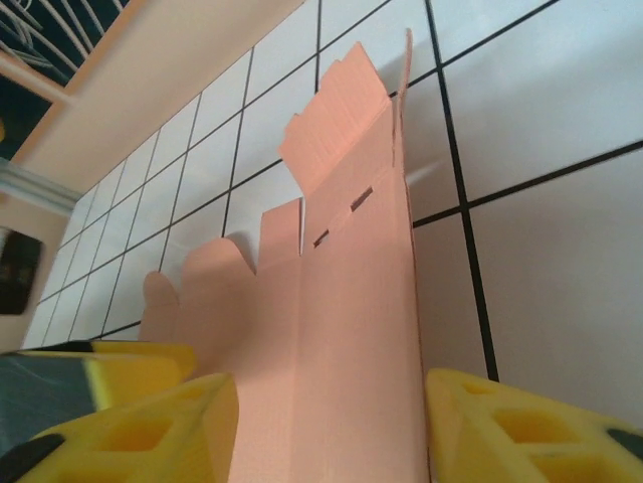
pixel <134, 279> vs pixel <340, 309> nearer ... pixel <340, 309>
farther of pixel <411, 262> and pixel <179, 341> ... pixel <179, 341>
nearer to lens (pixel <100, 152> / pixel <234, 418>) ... pixel <234, 418>
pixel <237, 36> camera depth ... 47.2 cm
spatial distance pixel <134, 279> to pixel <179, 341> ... 14.6 cm
